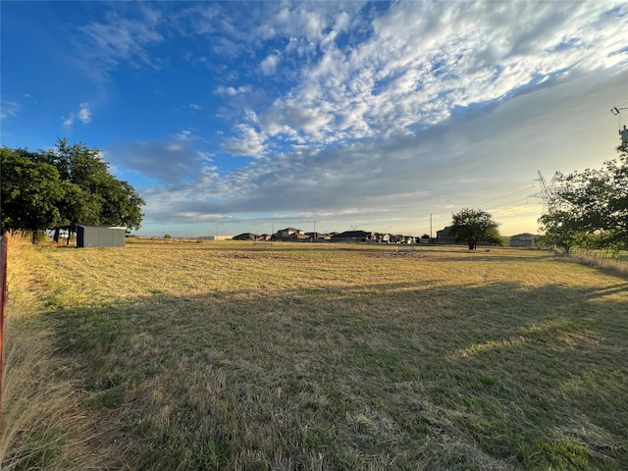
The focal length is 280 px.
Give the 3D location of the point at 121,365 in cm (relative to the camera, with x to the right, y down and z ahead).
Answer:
(-299, 202, 436)

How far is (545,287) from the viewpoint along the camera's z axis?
42.4 feet

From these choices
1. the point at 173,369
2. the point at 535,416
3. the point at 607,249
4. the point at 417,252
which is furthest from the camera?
the point at 417,252

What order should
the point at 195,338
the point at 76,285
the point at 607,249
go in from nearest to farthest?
the point at 195,338 < the point at 76,285 < the point at 607,249

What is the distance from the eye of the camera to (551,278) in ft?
52.4

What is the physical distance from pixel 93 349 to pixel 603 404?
25.3 ft

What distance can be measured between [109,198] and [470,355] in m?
42.9

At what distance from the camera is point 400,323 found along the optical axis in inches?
275

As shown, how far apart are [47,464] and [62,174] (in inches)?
1624

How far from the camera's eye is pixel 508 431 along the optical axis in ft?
10.2

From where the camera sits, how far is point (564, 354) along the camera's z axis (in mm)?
5348

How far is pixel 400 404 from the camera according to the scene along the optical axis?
3.56 metres

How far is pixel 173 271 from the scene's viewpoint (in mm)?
14969

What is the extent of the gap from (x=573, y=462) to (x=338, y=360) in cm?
298

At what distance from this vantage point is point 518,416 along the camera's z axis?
11.2 feet

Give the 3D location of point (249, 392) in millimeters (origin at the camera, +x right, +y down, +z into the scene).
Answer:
(-856, 2084, 3746)

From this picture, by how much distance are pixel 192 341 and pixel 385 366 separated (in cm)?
361

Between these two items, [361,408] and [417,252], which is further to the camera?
[417,252]

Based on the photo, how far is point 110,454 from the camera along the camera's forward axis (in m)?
2.64

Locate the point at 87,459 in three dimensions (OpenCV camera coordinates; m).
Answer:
(-2.01, 2.00, 2.51)

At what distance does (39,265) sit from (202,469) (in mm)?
17946

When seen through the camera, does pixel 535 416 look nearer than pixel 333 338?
Yes

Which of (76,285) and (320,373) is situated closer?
(320,373)
